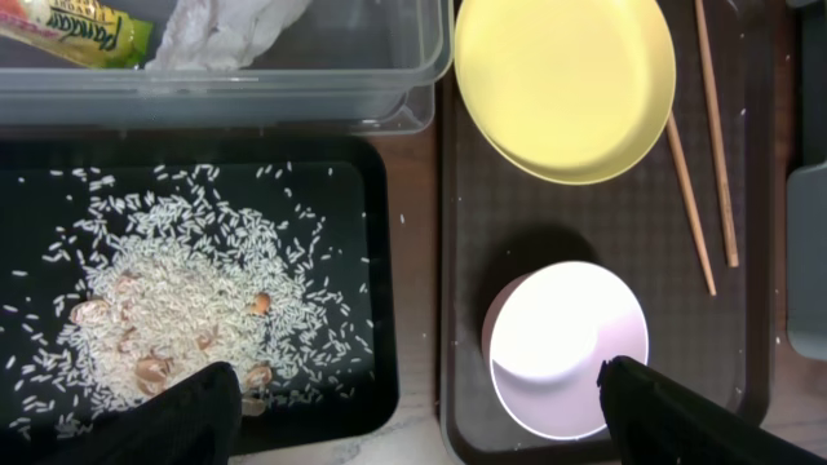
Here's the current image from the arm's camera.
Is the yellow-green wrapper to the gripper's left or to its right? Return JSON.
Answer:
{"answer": "left"}
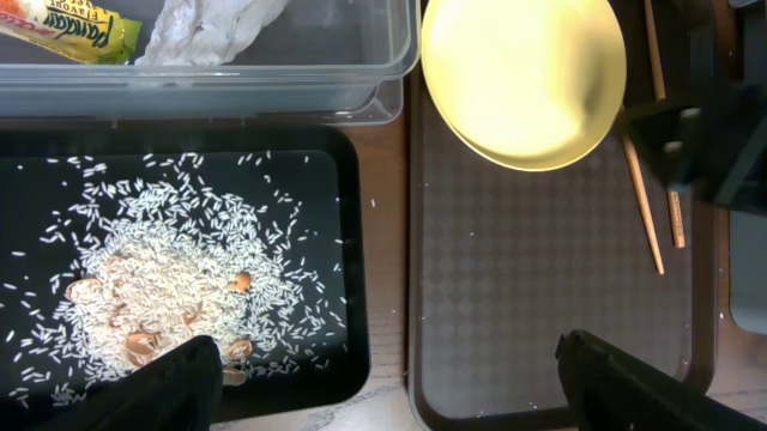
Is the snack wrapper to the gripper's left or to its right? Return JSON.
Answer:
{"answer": "left"}
